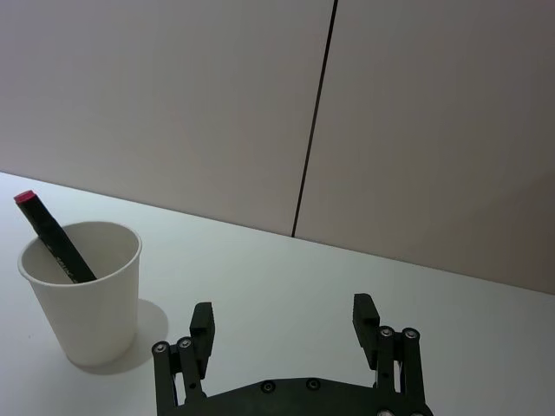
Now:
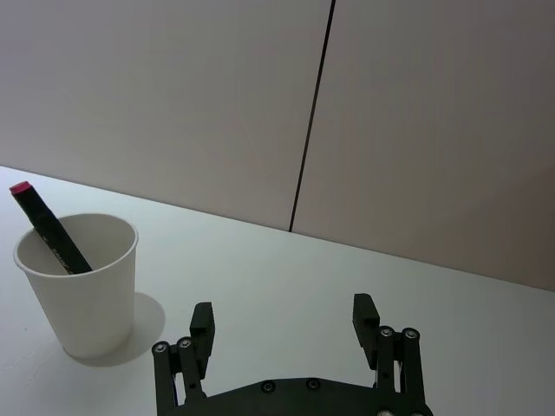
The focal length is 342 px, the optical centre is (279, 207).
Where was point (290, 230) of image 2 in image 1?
[292, 235]
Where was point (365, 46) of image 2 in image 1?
[366, 52]
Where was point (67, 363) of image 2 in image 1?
[71, 371]
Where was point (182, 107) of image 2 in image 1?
[184, 113]
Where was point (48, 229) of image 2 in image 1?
[52, 237]
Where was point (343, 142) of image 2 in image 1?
[345, 147]
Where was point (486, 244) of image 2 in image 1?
[490, 248]
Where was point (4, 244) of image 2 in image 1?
[9, 252]
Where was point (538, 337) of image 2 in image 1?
[545, 342]
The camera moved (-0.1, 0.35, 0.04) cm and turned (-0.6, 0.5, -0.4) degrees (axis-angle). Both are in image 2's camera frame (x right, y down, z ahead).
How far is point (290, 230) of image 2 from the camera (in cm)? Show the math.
Same point in image 1: (292, 235)
Lens distortion: small
With the camera's turn undone = (292, 235) rotated by (0.6, -0.5, 0.4) degrees = (289, 231)
Shift in x = 289 - 290 = -1 px, too small to triangulate
Depth by eye ≈ 61.0 cm
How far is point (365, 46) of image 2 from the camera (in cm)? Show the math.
Same point in image 1: (366, 52)
Lens distortion: small
With the camera's turn undone = (366, 52) rotated by (0.6, -0.5, 0.4) degrees = (364, 49)
Shift in y = 49 - 46 = 3 px, too small to triangulate
Depth by eye ≈ 45.1 cm
